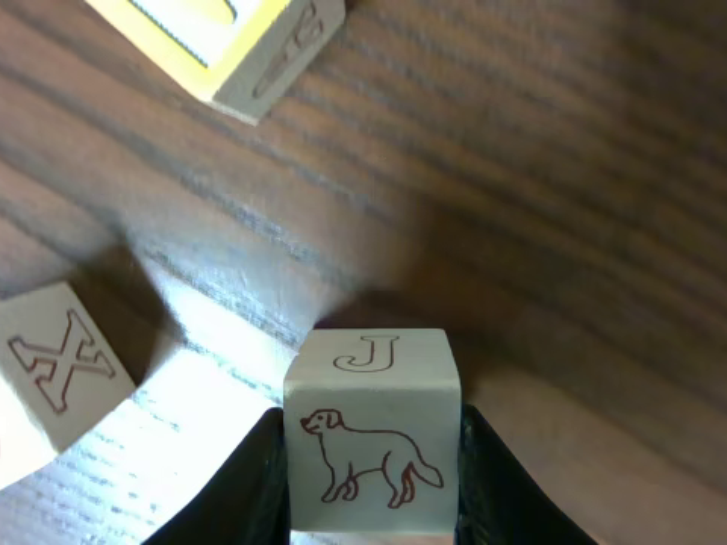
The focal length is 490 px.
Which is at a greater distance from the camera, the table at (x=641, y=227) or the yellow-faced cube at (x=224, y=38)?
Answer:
the table
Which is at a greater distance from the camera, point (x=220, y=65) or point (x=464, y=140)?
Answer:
point (x=464, y=140)
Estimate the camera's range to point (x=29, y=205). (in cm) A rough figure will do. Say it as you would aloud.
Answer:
eleven centimetres
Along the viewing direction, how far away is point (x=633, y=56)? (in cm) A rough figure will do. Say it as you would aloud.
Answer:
ten centimetres
